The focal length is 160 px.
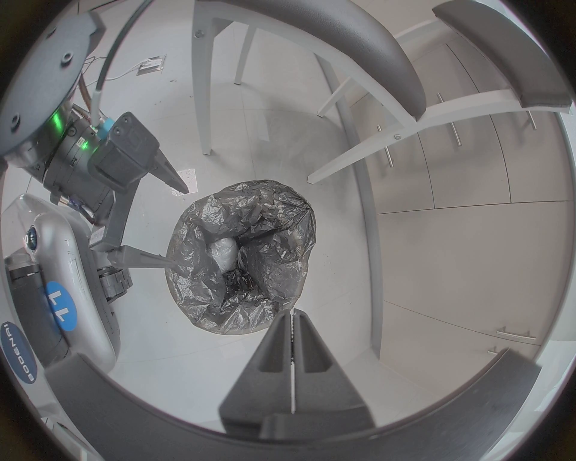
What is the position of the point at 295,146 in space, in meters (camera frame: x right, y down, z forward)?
(0.028, -0.320, 0.546)

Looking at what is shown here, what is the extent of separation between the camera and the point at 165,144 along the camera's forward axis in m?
0.359

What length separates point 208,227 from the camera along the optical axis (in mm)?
209

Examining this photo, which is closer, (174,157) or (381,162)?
(174,157)

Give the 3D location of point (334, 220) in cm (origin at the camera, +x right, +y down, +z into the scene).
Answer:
(18.7, -4.2, 60.9)

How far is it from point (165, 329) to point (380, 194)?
2.860ft

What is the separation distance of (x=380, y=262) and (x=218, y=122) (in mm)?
842

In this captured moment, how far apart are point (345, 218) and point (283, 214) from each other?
45.6cm

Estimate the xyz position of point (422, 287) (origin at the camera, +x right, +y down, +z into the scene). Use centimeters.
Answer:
(45.1, 19.0, 40.1)

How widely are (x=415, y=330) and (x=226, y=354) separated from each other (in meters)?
0.707

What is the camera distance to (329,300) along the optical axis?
59.2cm

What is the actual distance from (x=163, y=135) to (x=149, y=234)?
308 mm

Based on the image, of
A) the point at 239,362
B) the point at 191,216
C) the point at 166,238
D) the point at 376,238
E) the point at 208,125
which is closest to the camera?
the point at 191,216

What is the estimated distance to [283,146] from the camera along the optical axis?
0.526 meters

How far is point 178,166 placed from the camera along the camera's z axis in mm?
381

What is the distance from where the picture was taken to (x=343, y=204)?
63.1 centimetres

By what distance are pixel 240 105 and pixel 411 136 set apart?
0.586m

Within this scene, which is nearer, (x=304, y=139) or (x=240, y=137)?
(x=240, y=137)

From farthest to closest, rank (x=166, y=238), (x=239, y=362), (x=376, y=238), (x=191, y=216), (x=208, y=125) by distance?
(x=376, y=238)
(x=239, y=362)
(x=166, y=238)
(x=208, y=125)
(x=191, y=216)

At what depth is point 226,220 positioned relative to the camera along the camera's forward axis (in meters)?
0.219

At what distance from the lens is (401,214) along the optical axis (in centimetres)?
44.6

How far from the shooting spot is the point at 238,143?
460mm

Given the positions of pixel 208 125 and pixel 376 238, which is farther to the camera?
pixel 376 238
